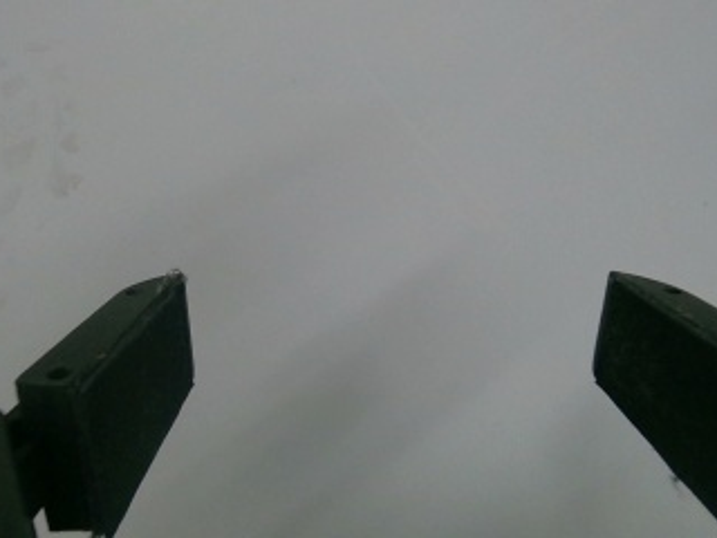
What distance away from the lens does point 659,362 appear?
8.3cm

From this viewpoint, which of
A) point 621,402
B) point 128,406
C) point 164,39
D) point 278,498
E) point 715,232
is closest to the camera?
point 128,406

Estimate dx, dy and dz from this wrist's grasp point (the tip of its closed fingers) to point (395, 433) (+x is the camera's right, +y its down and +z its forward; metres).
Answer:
(0.006, 0.042, 0.033)

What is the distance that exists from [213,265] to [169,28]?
142mm

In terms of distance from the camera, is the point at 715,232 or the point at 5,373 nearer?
the point at 5,373

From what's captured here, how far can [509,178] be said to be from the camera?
194 mm

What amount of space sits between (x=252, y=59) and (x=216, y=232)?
0.097 meters

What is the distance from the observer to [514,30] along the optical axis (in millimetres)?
236

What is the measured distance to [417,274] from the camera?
0.173 meters

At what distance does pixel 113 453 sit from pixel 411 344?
107 millimetres

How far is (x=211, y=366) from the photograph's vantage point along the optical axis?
0.518ft

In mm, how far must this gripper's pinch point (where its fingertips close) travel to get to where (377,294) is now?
56

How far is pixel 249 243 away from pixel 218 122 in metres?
0.064

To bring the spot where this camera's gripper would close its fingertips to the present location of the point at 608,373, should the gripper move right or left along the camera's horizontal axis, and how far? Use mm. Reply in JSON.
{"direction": "right", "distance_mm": 44}

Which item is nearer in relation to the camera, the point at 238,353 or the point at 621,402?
the point at 621,402

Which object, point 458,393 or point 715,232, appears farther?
point 715,232

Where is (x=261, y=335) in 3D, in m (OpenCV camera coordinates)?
(-0.033, 0.022, 0.163)

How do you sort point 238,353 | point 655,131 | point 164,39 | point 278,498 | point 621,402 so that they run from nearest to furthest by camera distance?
point 621,402
point 278,498
point 238,353
point 655,131
point 164,39

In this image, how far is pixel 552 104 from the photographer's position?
8.39 inches

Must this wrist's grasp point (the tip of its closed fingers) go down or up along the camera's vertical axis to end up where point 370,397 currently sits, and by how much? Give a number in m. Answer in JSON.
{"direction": "down", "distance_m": 0.033}

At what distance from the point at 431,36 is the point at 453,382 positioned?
167 millimetres

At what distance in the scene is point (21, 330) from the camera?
0.532 feet

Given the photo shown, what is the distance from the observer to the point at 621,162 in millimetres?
198

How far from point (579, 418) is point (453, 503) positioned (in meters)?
0.047

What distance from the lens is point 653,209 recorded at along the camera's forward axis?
0.613 feet

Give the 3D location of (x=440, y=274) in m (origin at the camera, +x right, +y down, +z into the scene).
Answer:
(0.029, 0.002, 0.173)

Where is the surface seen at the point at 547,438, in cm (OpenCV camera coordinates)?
(5.6, 5.1, 14.7)
